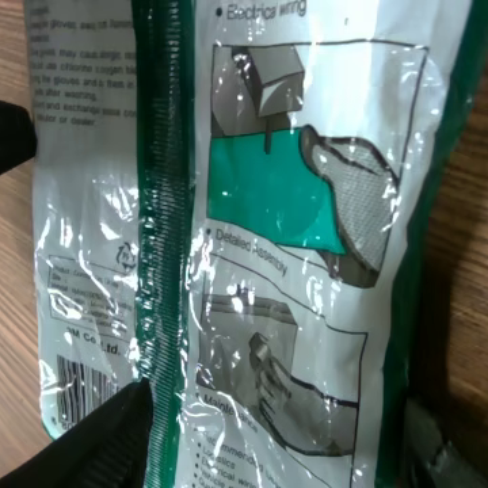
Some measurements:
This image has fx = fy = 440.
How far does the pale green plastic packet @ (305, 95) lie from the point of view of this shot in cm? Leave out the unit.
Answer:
7.8
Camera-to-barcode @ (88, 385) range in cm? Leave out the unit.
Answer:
14.5
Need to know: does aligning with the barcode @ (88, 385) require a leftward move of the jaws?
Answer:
yes
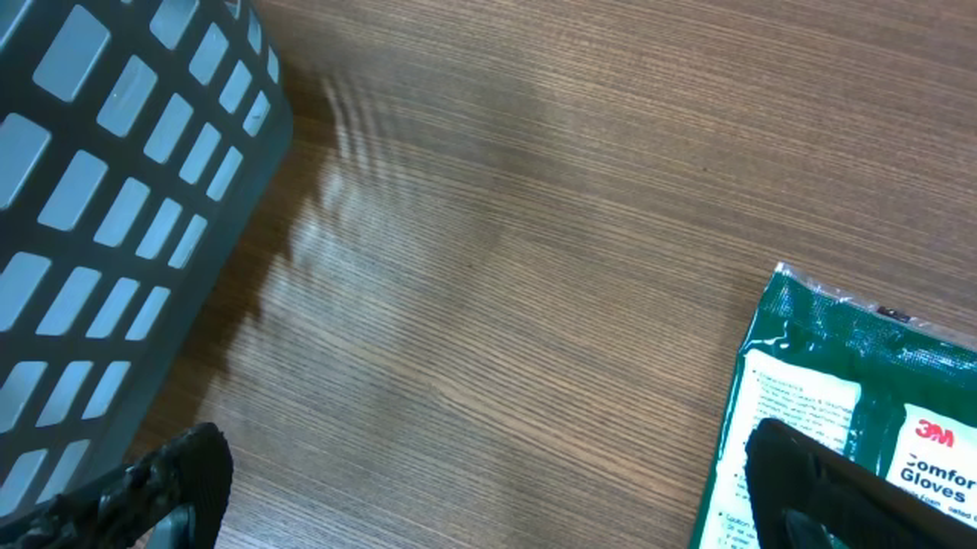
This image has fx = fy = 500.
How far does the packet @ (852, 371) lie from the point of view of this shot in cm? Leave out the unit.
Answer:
23.4
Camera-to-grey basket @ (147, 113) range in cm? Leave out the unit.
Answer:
18.1
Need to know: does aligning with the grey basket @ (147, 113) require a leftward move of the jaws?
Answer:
yes
